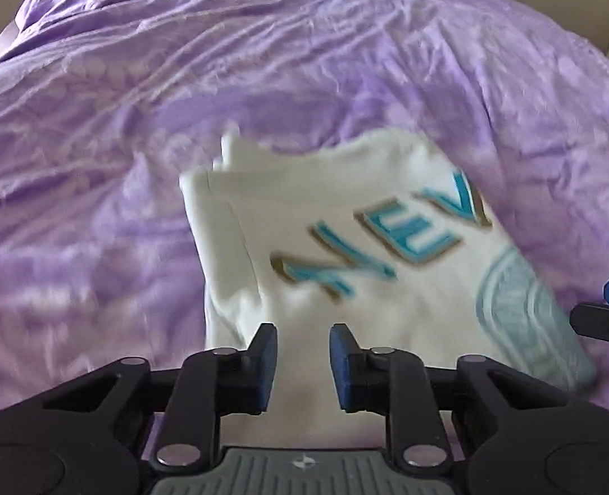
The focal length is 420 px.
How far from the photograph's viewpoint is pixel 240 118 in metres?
0.446

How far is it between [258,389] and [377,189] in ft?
1.006

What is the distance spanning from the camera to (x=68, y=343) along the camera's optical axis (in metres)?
0.224

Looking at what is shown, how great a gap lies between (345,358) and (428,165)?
324 millimetres

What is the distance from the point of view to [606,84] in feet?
2.107

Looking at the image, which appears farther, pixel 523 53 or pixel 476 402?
pixel 523 53

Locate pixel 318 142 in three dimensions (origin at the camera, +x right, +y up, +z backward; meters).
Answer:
(0.015, 0.114, -0.441)

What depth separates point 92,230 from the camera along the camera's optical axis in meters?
0.315

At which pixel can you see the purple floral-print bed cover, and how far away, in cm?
(77, 140), 39.5 cm

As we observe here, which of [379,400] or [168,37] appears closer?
[379,400]

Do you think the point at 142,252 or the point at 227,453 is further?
the point at 142,252

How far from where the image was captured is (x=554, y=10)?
188.1cm

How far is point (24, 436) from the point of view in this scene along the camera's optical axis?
0.182 ft

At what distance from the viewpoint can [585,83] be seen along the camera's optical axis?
63.7 centimetres

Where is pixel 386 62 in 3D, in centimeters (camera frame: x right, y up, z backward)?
(12.8, 28.8, -59.2)

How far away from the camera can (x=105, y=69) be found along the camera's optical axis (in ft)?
1.542

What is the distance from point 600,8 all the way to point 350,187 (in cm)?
284.9

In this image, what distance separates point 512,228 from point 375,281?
18.3cm
